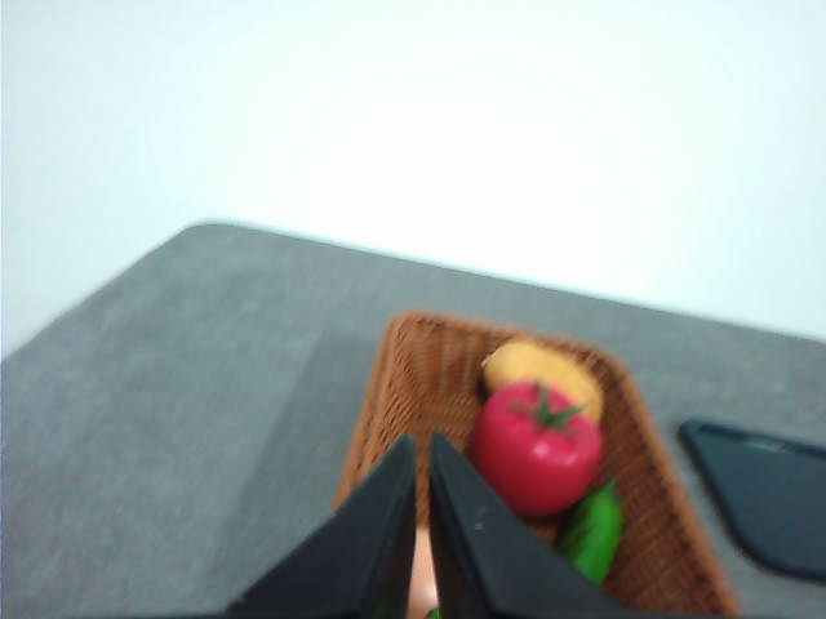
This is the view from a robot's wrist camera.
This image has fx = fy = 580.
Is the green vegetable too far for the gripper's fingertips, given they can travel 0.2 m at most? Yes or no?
Yes.
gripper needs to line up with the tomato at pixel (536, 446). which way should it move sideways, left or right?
right
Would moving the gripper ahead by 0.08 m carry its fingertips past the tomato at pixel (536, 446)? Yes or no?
No.
